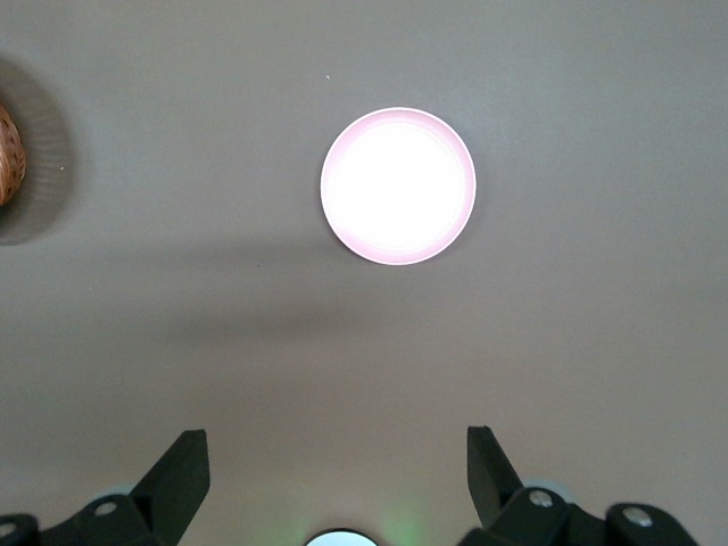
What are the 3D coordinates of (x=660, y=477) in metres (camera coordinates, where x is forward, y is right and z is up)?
(0.669, 0.450, -0.310)

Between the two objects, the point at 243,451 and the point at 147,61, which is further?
the point at 243,451

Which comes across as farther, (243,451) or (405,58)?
(243,451)

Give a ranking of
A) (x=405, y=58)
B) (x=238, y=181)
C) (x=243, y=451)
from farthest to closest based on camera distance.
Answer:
(x=243, y=451)
(x=238, y=181)
(x=405, y=58)

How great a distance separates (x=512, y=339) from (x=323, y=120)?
1.297ft

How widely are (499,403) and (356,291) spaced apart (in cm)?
26.9

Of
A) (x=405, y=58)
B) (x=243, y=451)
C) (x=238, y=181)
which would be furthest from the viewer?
(x=243, y=451)

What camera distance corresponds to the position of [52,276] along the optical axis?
0.614 meters

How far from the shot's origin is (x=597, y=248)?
59.3 cm

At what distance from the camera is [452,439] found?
0.659m

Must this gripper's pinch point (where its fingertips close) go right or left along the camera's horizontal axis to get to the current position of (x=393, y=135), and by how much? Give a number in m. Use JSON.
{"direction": "right", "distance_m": 0.044}

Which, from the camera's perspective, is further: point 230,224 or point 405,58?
point 230,224

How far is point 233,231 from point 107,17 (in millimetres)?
301

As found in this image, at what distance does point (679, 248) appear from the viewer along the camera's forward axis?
0.591 metres

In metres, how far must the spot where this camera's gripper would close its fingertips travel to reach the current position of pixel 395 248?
0.433

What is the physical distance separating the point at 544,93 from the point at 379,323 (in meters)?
0.368

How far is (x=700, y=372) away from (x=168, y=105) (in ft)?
2.697

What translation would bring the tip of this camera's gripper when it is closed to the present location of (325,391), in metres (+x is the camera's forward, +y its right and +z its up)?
(0.482, -0.049, -0.112)

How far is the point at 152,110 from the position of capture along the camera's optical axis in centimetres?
56.3

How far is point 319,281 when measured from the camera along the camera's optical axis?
610 millimetres

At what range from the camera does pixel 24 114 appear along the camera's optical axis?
22.30 inches

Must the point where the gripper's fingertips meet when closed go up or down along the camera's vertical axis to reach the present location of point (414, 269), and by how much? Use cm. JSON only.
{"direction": "up", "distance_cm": 6.8}

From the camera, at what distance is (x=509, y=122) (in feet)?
1.836

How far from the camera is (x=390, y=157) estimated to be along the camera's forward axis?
1.844 feet

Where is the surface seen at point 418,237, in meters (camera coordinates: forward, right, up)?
(0.581, 0.067, 0.050)

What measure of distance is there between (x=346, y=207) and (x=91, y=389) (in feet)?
1.541

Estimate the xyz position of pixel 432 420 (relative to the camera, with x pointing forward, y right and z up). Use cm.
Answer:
(65.3, 9.8, -21.6)
